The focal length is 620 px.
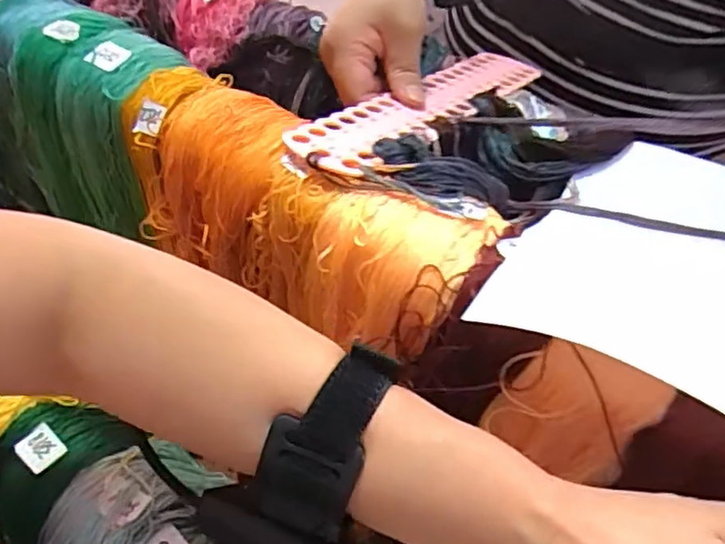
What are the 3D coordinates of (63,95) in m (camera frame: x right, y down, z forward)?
(-0.210, -0.124, 0.428)

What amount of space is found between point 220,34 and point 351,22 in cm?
20.8

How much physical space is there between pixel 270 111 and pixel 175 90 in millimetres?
70

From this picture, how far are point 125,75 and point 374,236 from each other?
221mm

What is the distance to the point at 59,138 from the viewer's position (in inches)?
17.39

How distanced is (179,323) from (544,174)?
29.9 centimetres

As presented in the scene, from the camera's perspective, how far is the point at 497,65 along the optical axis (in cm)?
53.6

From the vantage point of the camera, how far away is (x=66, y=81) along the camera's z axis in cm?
42.6

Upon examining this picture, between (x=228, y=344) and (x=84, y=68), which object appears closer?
(x=228, y=344)

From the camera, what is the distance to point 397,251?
0.321 meters

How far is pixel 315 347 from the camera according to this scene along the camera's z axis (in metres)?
0.238

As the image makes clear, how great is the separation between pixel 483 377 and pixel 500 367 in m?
0.011

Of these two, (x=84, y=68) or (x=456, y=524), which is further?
(x=84, y=68)

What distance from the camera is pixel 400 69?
436mm

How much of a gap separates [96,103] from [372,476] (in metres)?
0.326

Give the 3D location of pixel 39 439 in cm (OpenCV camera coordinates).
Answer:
(-17.5, 9.1, 33.0)

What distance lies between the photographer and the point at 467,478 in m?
0.215

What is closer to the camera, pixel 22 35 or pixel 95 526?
pixel 95 526

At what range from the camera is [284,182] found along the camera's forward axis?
0.356 m

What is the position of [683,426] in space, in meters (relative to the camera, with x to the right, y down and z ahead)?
(0.134, 0.065, 0.265)

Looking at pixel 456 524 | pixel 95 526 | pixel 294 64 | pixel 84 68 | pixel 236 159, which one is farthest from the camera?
pixel 294 64

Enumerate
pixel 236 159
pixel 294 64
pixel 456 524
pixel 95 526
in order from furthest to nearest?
pixel 294 64 > pixel 236 159 > pixel 95 526 > pixel 456 524

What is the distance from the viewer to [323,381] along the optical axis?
0.752 ft
